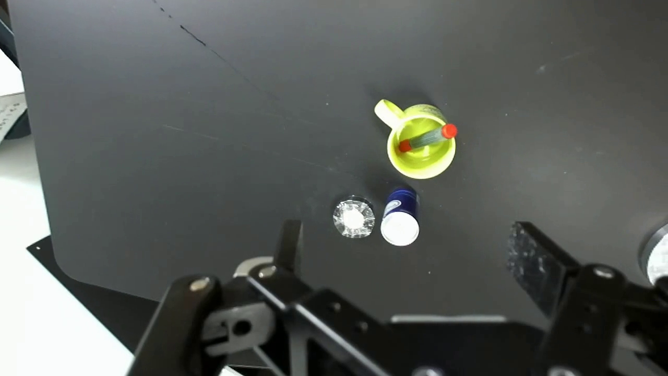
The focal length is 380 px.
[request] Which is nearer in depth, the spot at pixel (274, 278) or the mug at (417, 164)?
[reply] spot at pixel (274, 278)
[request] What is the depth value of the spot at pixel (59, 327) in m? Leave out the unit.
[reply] 0.962
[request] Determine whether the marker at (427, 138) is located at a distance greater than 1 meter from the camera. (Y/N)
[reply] N
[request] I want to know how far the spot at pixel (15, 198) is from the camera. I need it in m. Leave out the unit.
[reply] 1.129
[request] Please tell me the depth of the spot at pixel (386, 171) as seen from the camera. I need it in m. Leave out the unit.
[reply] 0.625
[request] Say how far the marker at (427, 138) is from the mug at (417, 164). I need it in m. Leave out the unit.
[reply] 0.068
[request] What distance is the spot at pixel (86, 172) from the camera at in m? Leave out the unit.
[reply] 0.753
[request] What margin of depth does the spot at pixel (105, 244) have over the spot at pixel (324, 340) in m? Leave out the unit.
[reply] 0.729
